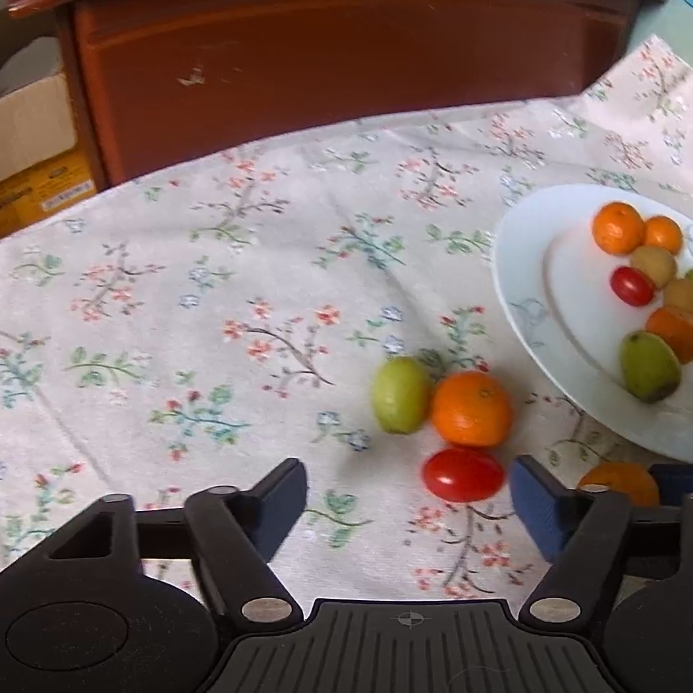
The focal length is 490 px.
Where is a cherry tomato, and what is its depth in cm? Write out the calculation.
Position in the image: (462, 473)
Endpoints: (463, 446), (463, 503)
Span in the image = 503 - 446 = 57 px
True span ~ 2.1 cm
Depth = focal length * true span / span in the image = 490 * 2.1 / 57 = 18.1 cm
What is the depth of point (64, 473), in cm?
16.2
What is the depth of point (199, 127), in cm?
25.9
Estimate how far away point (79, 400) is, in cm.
18.3
